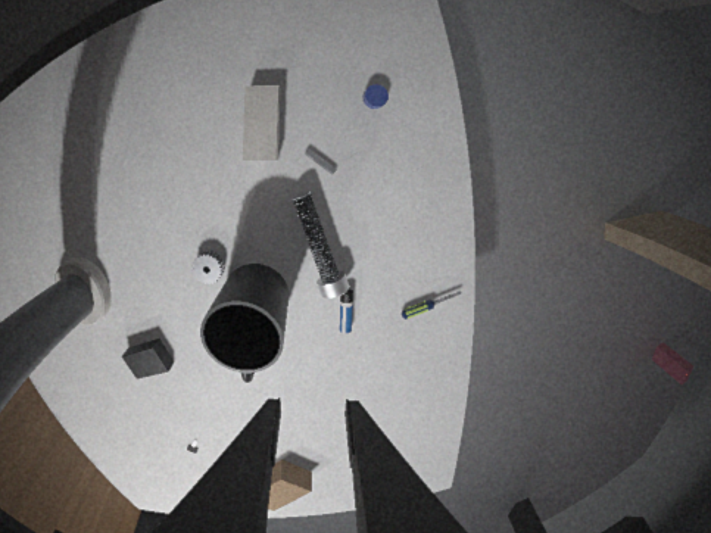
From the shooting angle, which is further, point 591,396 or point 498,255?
point 591,396

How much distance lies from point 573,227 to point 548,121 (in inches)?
19.18

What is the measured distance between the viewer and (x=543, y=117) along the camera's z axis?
1.008 meters

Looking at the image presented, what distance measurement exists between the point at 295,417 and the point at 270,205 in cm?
29.4

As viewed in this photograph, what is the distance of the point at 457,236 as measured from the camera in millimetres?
342

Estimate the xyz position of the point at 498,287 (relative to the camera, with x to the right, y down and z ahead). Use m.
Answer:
(0.605, 0.088, 1.231)

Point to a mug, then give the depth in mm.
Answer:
(246, 327), 324 mm

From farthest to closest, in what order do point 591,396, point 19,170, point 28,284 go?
point 591,396, point 28,284, point 19,170

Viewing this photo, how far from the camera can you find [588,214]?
3.890 feet

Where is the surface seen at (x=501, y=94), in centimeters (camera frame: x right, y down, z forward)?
(55.5, -62.9, 96.1)

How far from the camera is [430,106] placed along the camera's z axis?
0.289 metres

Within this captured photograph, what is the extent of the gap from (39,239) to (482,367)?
1605mm

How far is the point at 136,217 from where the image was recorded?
0.280 metres

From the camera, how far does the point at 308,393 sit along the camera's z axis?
0.390m

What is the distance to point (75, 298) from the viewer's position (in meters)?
0.248

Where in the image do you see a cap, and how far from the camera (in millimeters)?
(376,96), 266 millimeters

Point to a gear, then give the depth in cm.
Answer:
[205,271], 30.2 cm

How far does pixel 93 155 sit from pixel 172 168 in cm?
11.0

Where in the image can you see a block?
[261, 122]

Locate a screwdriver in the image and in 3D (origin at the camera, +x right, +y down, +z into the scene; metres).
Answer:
(424, 306), at (0.080, 0.046, 0.353)

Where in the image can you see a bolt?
(318, 245)

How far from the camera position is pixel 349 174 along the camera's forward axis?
0.303 metres

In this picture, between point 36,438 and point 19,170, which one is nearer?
point 19,170
